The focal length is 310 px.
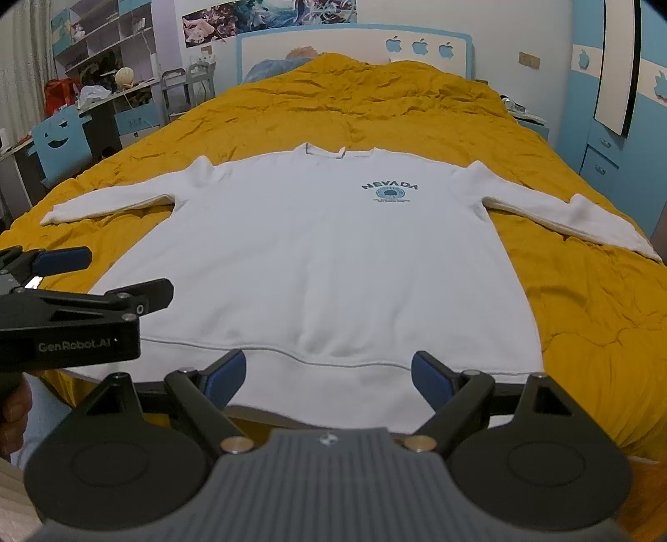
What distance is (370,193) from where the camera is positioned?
1.655 feet

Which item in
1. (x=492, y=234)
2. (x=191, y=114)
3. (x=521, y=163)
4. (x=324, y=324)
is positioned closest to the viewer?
(x=324, y=324)

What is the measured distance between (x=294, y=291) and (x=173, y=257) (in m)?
0.179

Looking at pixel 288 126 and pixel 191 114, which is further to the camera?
pixel 191 114

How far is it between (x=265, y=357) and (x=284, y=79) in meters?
1.570

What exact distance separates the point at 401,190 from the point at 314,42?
71.27 inches

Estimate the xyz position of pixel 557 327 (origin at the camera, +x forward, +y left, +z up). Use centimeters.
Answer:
(24.3, -22.3, -4.6)

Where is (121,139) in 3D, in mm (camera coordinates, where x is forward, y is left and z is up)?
(1781, 1557, 1063)

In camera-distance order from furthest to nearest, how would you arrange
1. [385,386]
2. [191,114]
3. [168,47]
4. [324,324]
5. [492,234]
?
[168,47] → [191,114] → [492,234] → [324,324] → [385,386]

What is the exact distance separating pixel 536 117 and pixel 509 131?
1.025 metres

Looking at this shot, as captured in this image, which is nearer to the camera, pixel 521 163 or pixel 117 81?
pixel 521 163

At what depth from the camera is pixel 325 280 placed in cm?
31.2

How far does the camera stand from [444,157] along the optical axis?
2.059 feet

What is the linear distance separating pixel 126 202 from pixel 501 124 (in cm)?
129.2

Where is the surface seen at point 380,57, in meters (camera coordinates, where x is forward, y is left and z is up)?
(1.617, -0.328, 1.443)

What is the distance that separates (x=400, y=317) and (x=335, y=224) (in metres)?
0.194

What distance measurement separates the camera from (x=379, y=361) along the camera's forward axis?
8.85 inches

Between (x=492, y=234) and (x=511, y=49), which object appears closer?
(x=492, y=234)

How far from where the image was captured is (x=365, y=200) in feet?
1.582

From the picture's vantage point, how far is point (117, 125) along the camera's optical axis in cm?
171.8

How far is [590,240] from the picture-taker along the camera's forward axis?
37.3 cm

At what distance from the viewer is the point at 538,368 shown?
0.203 m

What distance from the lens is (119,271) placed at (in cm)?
34.2
